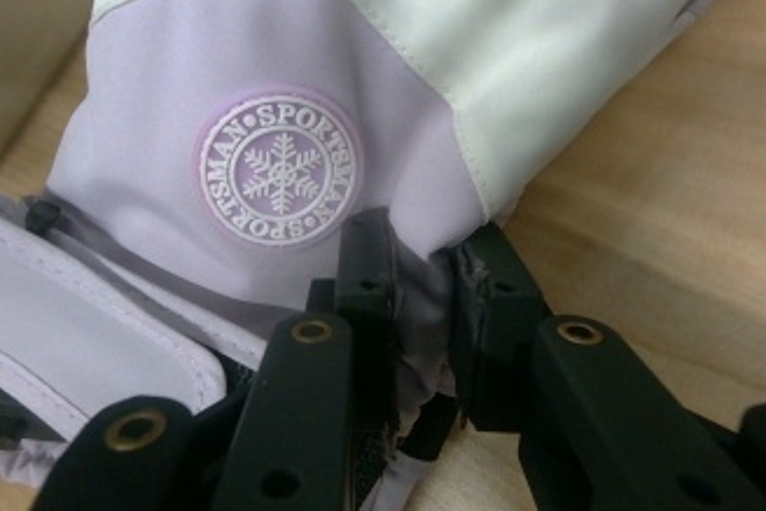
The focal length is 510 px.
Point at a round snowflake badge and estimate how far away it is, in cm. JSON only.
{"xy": [276, 169], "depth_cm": 8.3}
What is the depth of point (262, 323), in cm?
9.4
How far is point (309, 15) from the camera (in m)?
0.076
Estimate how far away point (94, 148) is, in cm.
8.9
